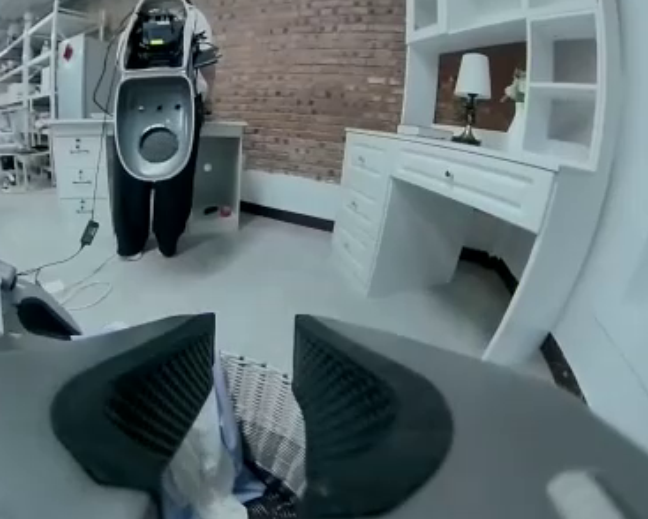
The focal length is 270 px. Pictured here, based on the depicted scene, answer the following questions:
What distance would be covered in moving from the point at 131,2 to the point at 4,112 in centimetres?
246.0

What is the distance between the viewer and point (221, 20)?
137.1 cm

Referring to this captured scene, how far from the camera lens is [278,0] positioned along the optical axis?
126.6 cm

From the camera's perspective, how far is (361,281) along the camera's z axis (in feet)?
4.35

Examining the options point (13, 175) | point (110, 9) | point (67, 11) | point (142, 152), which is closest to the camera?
point (142, 152)

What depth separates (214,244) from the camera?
1.50 meters

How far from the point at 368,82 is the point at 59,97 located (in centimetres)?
275.0

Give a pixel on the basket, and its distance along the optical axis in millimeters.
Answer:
[265,422], 448 millimeters

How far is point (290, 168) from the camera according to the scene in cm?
184.7

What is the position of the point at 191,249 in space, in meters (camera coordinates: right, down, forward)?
(-0.732, -0.026, 1.403)

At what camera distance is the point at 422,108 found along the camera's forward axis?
53.87 inches

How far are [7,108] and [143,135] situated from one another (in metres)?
3.51

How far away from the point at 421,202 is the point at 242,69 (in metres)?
1.54

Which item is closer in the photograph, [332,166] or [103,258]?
[103,258]

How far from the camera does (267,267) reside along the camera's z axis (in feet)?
4.64

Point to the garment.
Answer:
(205, 463)

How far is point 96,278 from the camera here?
0.98 meters

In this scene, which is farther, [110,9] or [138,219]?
[110,9]

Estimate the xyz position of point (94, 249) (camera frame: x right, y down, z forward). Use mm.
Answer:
(-1226, 29, 1150)
